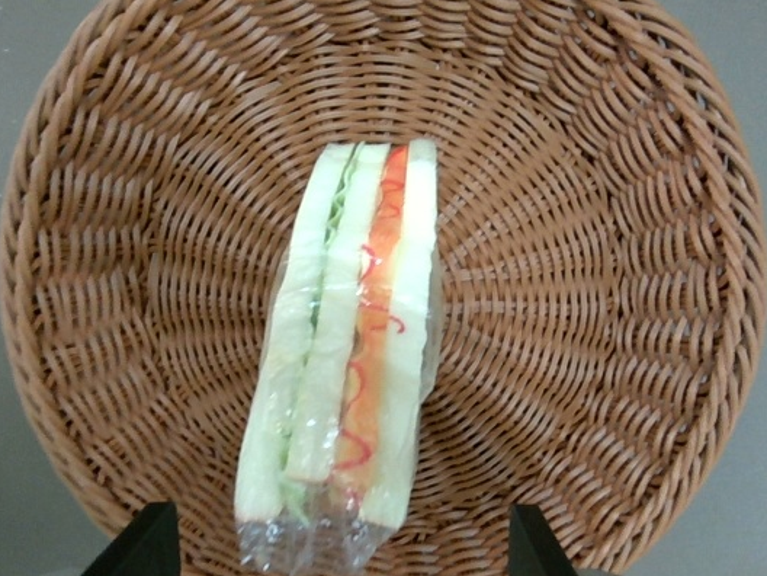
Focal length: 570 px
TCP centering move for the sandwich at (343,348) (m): left: 0.002 and up: 0.046
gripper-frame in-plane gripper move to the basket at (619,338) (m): right: 0.116 and up: 0.034
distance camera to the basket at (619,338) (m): 0.253
